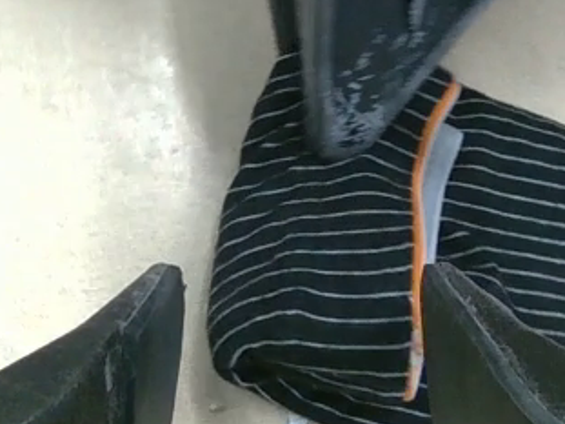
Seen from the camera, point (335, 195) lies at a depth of 18.4 cm.
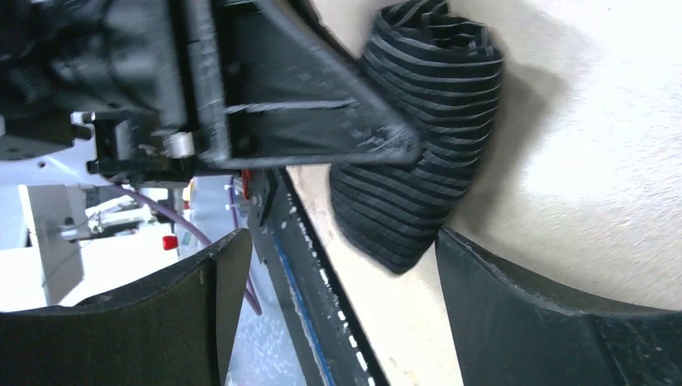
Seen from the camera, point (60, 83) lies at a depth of 16.1 cm.
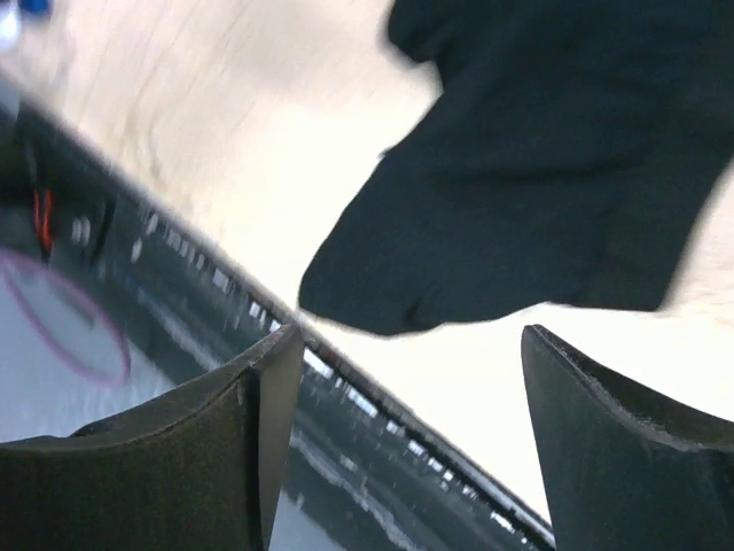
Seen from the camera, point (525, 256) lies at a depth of 25.4 cm.
